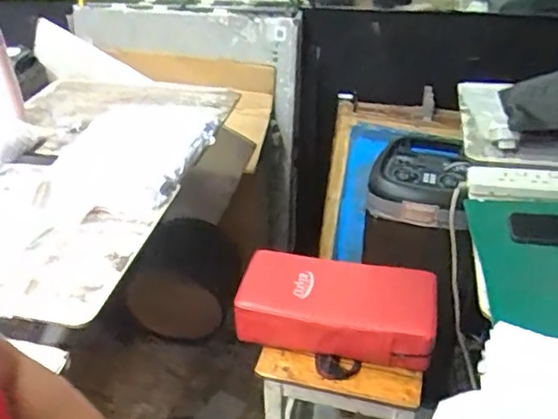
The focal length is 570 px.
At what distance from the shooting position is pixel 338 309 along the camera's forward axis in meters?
1.18

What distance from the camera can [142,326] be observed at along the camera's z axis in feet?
5.89

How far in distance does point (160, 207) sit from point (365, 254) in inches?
20.28

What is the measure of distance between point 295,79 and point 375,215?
1.871ft

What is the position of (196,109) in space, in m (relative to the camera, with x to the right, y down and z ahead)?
(-0.195, -0.237, 1.350)

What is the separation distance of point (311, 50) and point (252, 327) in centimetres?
84.4

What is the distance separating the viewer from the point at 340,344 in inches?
45.09

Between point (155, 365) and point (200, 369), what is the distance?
0.14m

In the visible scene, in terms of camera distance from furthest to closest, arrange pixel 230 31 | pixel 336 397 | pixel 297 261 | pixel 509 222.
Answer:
pixel 230 31
pixel 297 261
pixel 336 397
pixel 509 222

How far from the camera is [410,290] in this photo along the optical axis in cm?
122.4

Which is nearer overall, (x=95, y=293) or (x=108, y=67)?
(x=95, y=293)

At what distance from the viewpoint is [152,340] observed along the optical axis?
5.810ft

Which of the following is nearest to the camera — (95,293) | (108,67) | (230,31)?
(95,293)

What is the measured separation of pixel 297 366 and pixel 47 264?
1.726 ft

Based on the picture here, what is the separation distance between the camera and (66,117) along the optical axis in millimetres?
1308

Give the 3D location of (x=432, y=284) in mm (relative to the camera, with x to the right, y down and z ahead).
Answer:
(325, 159, 1230)

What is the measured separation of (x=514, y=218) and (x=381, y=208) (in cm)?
30.4

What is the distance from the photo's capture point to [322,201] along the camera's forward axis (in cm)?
185.4

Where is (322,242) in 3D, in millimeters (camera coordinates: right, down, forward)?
(141, 109, 1877)

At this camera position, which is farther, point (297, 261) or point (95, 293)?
point (297, 261)

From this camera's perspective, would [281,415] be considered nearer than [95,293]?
No

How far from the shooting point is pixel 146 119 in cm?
137.5

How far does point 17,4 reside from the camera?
2.01 meters
